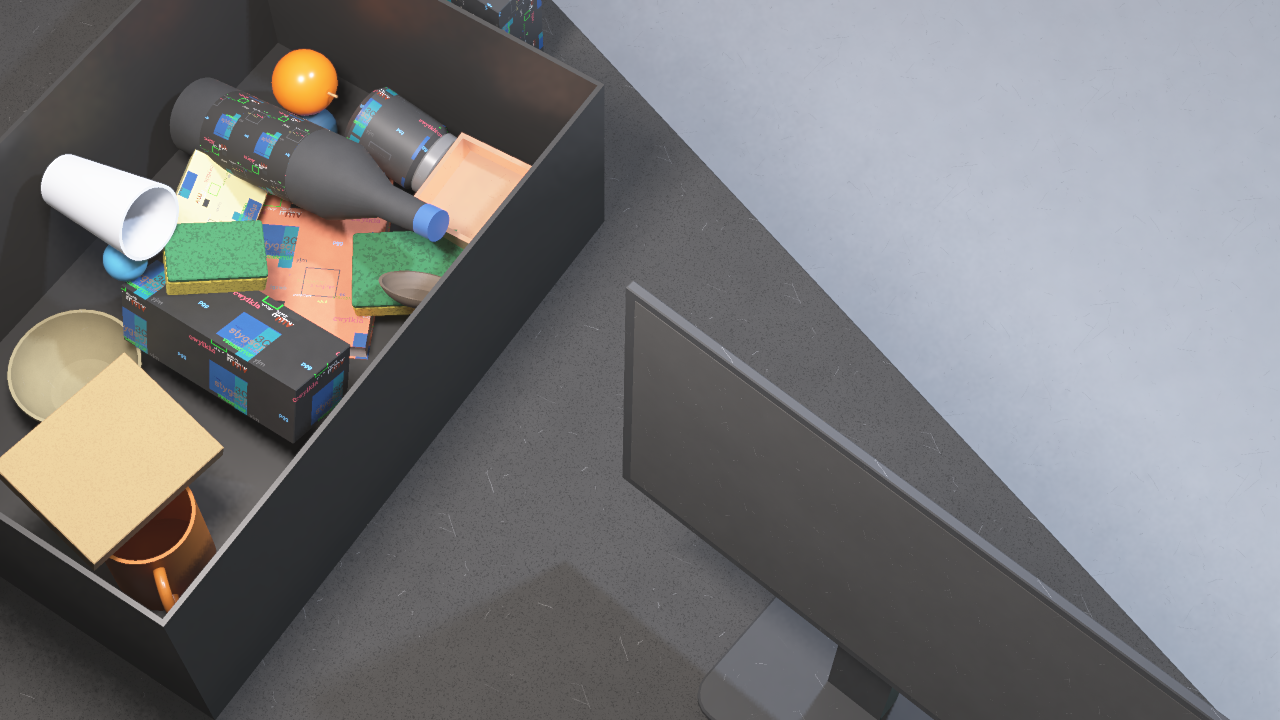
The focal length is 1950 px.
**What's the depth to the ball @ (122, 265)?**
1.70 m

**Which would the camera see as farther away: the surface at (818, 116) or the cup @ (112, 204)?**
The surface at (818, 116)

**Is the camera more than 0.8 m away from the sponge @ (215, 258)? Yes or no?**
Yes

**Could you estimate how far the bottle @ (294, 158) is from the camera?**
1.77 m

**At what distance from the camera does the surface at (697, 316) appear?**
1.85 m

